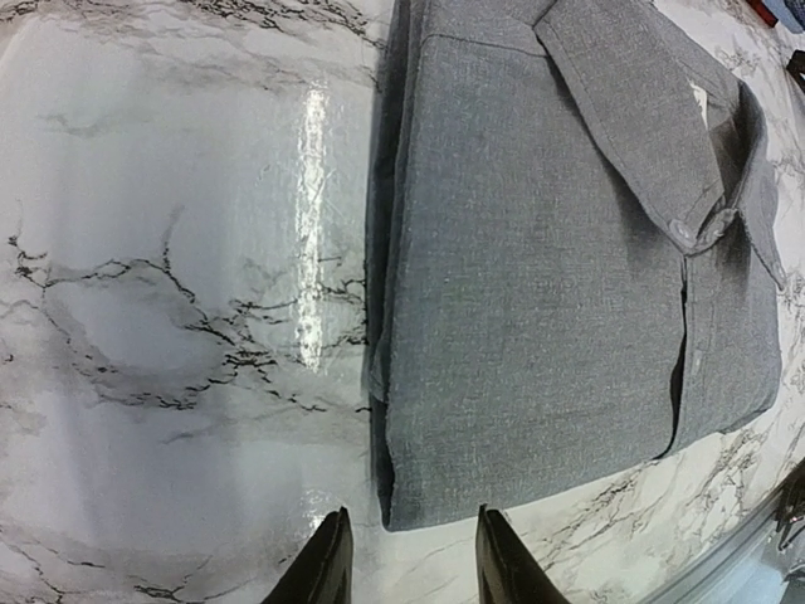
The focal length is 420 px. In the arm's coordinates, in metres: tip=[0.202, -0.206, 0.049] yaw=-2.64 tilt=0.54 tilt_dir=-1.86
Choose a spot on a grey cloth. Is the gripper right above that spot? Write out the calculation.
Grey cloth: pixel (574, 261)
Where the gripper would land: (363, 466)
Error right in the picture: about 0.068 m
Error up in the picture: about 0.066 m
Picture right, in the arm's axes = (cos(yaw), sin(yaw)) = (cos(-2.64), sin(-2.64)) = (-0.877, -0.481)
Picture up, in the arm's axes = (-sin(yaw), cos(yaw)) = (0.481, -0.877)
Move = error right * picture right + error up * picture up = 0.068 * (-0.877, -0.481) + 0.066 * (0.481, -0.877) = (-0.028, -0.091) m
New position = tip + move = (0.202, -0.206) + (-0.028, -0.091) = (0.174, -0.297) m
Distance to move = sqrt((-0.028)^2 + (-0.091)^2) = 0.095 m
Lined up (within 0.02 m)? 0.095 >= 0.02, so no
